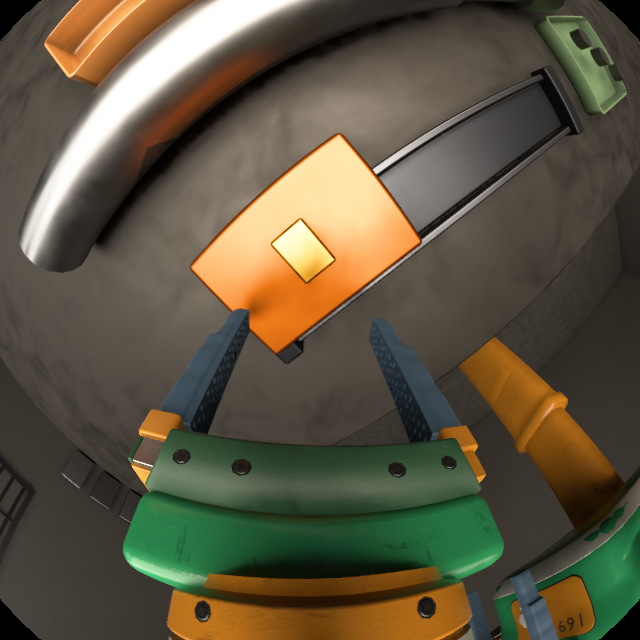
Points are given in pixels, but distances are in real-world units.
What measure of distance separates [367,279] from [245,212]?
9.3 cm

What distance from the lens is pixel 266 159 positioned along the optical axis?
0.527 ft

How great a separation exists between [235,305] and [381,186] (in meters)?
0.128

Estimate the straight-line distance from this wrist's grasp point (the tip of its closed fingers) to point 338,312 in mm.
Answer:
34

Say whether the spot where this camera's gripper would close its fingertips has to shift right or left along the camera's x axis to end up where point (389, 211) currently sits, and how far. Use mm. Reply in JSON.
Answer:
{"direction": "right", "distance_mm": 52}

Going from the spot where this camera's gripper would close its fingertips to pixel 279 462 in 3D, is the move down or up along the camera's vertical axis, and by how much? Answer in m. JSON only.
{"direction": "down", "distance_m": 0.030}

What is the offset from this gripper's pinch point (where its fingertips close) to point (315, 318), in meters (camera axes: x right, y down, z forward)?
(0.003, -0.004, 0.014)

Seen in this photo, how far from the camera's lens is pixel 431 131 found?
0.138 m

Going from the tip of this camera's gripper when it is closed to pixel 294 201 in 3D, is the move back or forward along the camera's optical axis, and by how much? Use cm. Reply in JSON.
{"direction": "back", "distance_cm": 1.9}

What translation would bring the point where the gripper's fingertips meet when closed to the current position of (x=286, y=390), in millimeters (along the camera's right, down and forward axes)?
(-27, 66, 77)

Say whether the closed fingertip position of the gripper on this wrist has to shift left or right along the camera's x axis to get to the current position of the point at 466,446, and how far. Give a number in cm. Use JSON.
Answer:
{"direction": "right", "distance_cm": 5.5}

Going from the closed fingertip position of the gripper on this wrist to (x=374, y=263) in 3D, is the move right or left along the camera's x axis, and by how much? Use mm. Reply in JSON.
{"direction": "right", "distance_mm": 43}

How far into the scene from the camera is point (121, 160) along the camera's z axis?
10.2cm

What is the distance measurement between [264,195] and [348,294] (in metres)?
0.087

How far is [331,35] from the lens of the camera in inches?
3.74

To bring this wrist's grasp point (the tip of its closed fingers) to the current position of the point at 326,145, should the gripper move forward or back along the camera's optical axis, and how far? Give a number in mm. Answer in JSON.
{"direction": "back", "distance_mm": 34}

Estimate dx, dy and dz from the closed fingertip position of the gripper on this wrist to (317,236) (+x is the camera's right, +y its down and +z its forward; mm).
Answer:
(5, -55, -15)

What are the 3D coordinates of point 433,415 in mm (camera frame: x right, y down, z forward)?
(42, 36, 84)

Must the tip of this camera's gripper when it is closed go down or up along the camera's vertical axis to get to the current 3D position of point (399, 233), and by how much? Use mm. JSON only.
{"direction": "up", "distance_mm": 61}

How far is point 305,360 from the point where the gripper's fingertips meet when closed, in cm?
7.2
